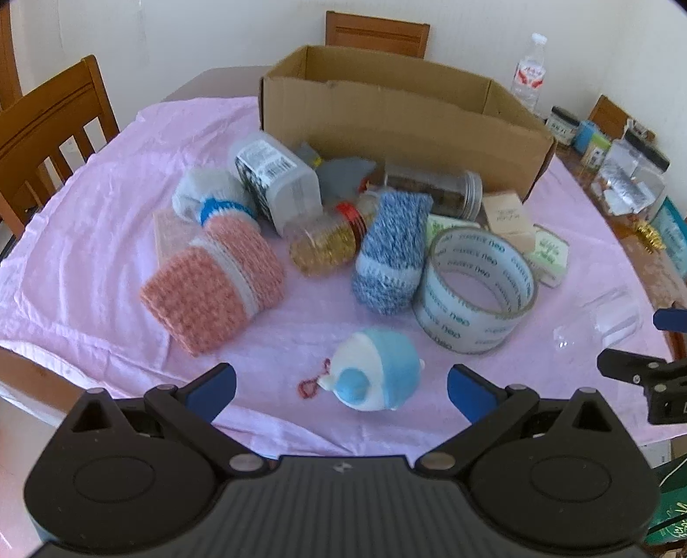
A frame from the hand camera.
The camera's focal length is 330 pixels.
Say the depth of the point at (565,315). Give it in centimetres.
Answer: It's about 24.1 cm away.
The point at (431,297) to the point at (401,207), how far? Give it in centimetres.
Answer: Roughly 5.9 cm in a straight line.
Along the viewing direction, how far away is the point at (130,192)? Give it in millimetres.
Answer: Close to 287 mm.
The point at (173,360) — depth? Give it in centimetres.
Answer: It's roughly 18.1 cm from the lens.
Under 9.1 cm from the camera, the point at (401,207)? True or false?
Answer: False.
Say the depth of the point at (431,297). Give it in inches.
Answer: Around 7.9 in.
